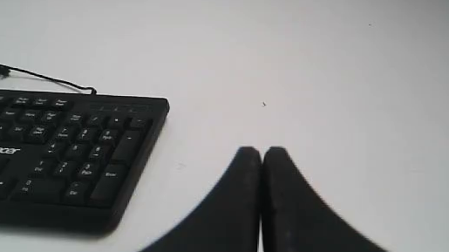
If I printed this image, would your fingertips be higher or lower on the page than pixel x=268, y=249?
In the image, the fingertips appear higher than pixel x=268, y=249.
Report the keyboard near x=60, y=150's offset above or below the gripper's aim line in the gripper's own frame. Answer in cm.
In the gripper frame, the vertical correction needed to align with the keyboard near x=60, y=150 is 9.7 centimetres down.
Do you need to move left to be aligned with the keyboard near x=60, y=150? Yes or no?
Yes.
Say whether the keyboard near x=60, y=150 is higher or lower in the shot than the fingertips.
The keyboard near x=60, y=150 is higher in the shot.
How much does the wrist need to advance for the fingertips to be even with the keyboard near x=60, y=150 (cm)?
In the gripper's forward direction, the gap from the tips to the keyboard near x=60, y=150 measures 20.2 centimetres.
